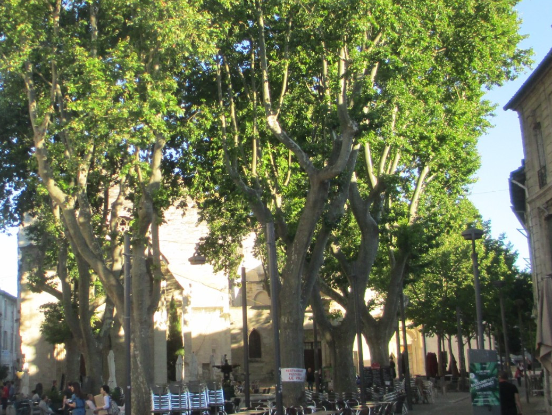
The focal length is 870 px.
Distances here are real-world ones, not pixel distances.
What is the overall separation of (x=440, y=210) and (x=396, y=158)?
25.6ft

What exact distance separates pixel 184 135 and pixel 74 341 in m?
18.2

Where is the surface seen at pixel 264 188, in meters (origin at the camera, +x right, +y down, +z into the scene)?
(-0.33, -0.54, 24.66)

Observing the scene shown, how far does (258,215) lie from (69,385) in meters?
11.2

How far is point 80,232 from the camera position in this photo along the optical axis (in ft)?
73.4

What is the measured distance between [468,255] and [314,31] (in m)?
35.5

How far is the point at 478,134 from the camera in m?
27.5

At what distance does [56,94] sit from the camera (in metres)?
21.4

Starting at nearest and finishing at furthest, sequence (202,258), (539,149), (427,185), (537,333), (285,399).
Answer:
(537,333) → (285,399) → (539,149) → (427,185) → (202,258)

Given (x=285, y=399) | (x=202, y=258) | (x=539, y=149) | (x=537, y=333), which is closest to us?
(x=537, y=333)

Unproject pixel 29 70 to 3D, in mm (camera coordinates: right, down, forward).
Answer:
(-6058, -3365, 21018)

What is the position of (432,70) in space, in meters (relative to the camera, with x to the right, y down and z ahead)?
(4.22, -3.73, 24.10)

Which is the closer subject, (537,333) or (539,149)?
(537,333)

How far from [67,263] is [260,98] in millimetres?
14201

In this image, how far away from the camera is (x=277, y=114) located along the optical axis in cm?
2263

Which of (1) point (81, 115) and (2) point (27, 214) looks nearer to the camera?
(1) point (81, 115)

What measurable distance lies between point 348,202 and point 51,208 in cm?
1012

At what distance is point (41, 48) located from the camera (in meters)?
20.7

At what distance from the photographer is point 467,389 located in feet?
163

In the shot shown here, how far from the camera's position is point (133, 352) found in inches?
925

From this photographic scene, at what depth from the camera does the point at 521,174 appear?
29503 mm

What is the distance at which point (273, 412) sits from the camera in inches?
861
